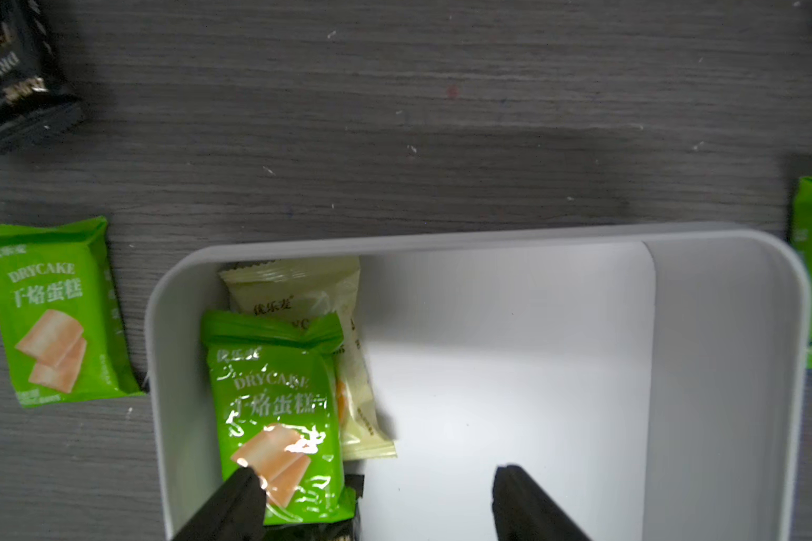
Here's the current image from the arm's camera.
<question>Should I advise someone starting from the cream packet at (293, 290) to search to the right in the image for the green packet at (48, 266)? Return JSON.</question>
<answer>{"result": "no"}</answer>
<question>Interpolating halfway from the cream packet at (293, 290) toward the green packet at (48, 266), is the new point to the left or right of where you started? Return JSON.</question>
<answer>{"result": "left"}</answer>
